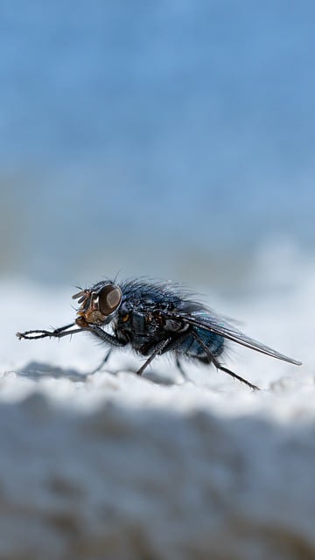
Which object has the greater depth, the fly or the spot at (x=15, y=404)? Answer in a sentence.
Measured from the camera, the farther of the fly and the spot at (x=15, y=404) is the fly.
what's the gap in depth from the spot at (x=101, y=403) to the spot at (x=199, y=312)
Answer in a sentence.
From the viewpoint, the spot at (x=199, y=312) is farther than the spot at (x=101, y=403) by approximately 2.6 centimetres.
Estimate the distance from the camera to the spot at (x=209, y=455). Answer in a sentence.
The spot at (x=209, y=455) appears at a camera distance of 4.7 centimetres.
